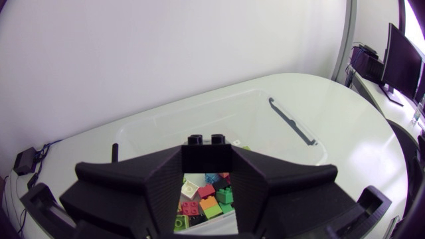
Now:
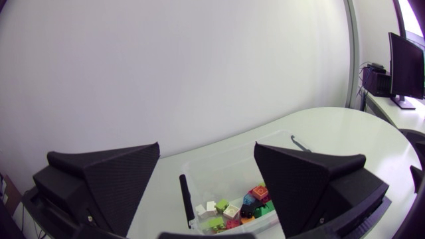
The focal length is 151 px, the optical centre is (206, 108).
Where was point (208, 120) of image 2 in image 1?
[170, 74]
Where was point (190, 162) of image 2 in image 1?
[126, 127]
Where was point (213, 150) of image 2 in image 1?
[176, 109]
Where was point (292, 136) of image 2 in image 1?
[270, 99]
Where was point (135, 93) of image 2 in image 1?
[86, 46]
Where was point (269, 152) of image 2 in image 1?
on the gripper
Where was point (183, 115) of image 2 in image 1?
[141, 68]
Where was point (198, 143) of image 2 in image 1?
[159, 100]
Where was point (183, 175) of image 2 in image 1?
[116, 144]
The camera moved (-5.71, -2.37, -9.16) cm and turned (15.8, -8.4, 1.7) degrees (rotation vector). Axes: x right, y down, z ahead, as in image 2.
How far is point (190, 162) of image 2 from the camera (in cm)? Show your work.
Same point in image 1: (126, 127)
Lens distortion: too large to triangulate
Depth by eye ≈ 31.0 cm
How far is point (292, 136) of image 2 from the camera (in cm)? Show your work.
Same point in image 1: (270, 99)
Lens distortion: too large to triangulate
Depth by eye ≈ 32.6 cm
